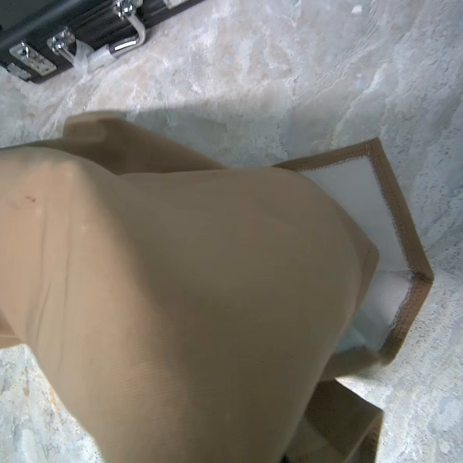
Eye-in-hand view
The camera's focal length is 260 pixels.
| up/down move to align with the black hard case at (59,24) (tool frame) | 5.9 in up |
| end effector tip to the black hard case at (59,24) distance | 15.0 in |
